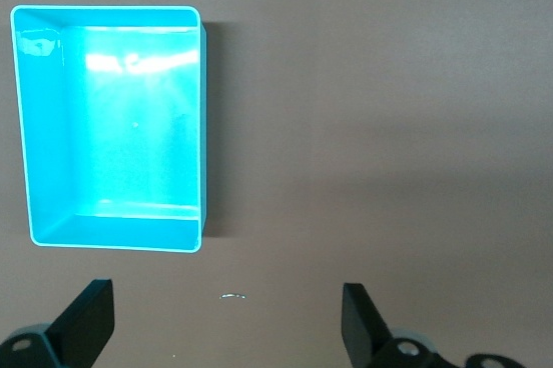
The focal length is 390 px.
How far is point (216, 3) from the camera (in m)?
0.56
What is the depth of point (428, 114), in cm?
57.9
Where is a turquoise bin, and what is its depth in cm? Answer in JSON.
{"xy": [111, 78], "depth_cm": 58.9}
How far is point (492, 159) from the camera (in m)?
0.59
